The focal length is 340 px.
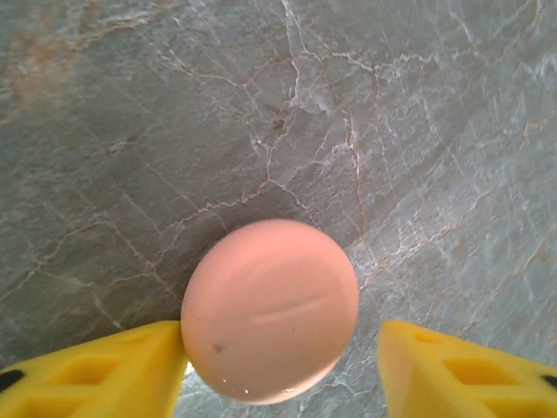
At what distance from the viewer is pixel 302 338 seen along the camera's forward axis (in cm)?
8.2

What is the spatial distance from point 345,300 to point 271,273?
0.080 feet

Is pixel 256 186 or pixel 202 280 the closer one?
pixel 202 280

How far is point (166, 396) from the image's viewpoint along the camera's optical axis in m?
0.08

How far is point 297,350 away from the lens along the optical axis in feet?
0.27

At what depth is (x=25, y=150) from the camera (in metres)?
0.07

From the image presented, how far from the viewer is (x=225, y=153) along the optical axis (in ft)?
0.30

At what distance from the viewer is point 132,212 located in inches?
3.28

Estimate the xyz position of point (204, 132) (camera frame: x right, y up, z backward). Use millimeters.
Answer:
(-18, 20, -89)

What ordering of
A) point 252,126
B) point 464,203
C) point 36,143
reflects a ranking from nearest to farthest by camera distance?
point 36,143, point 252,126, point 464,203

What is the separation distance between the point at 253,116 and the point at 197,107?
0.052 ft

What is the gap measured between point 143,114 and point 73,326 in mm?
53

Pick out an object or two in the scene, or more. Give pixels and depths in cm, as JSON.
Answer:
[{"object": "grey marbled table", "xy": [392, 131], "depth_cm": 12.1}, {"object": "round pale pink charging case", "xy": [271, 309], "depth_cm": 7.9}]

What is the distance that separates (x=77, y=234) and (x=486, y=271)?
0.17 meters

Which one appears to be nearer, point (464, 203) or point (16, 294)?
point (16, 294)

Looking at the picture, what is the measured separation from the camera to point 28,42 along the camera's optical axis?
2.72 inches

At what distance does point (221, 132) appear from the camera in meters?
0.09

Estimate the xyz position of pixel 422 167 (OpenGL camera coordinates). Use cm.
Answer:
(5.7, 1.6, -13.1)
